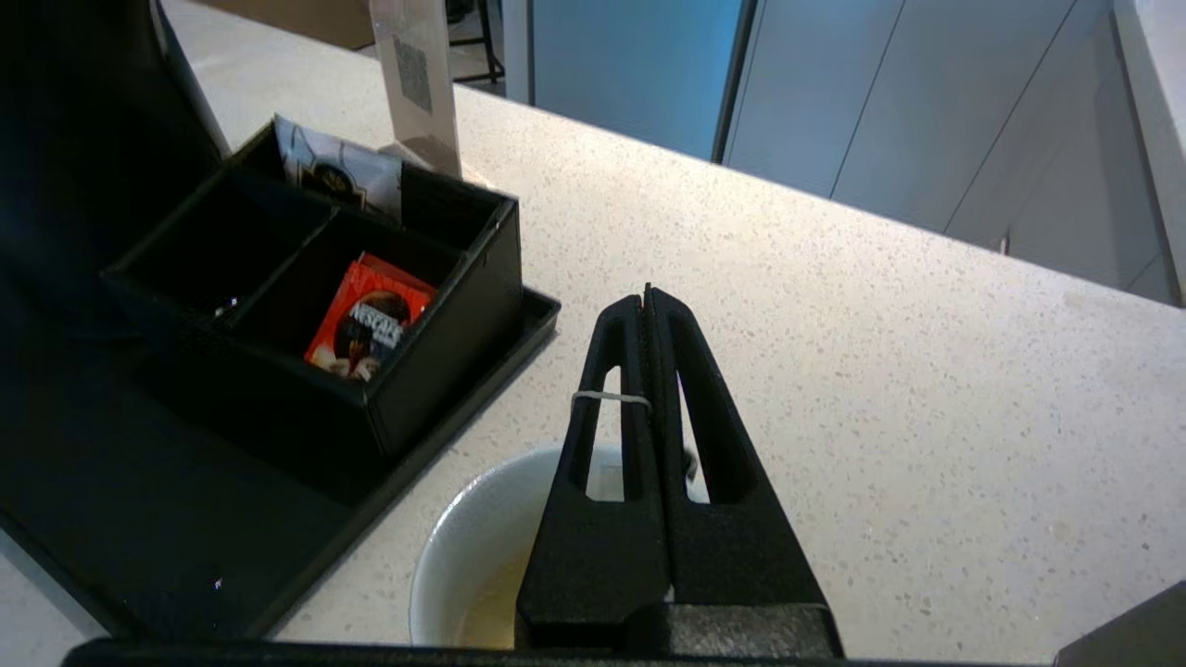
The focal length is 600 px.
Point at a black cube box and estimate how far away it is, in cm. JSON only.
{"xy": [224, 283], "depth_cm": 33.5}
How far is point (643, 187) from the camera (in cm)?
46.6
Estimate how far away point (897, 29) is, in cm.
121.5
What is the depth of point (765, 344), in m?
0.355
